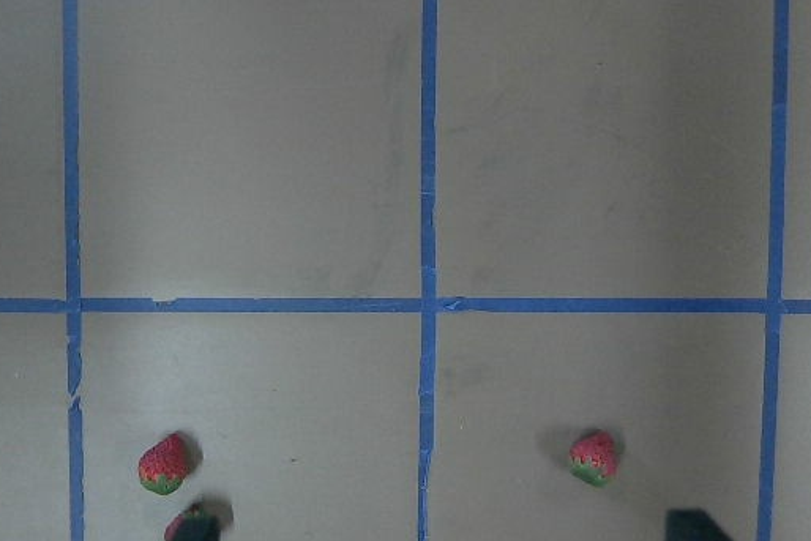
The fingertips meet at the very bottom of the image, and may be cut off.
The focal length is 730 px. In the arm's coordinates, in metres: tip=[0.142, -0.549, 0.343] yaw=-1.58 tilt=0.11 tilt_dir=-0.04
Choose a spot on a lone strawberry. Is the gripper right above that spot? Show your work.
Lone strawberry: pixel (594, 458)
Going straight down, the gripper lands at: (405, 353)
Gap right in the image ≈ 0.121 m
Gap up in the image ≈ -0.068 m
Image right, in the arm's axes = (cos(yaw), sin(yaw)) = (cos(-1.58), sin(-1.58)) = (-0.009, -1.000)
Image up, in the arm's axes = (-sin(yaw), cos(yaw)) = (1.000, -0.009)
Move = gap right × image right + gap up × image up = 0.121 × (-0.009, -1.000) + (-0.068) × (1.000, -0.009) = (-0.069, -0.120) m
Target = tip + move = (0.142, -0.549) + (-0.069, -0.120) = (0.073, -0.669) m
Length of the move = √((-0.069)² + (-0.120)²) = 0.138 m
Lined up (within 0.02 m)? 0.138 ≥ 0.02, so no
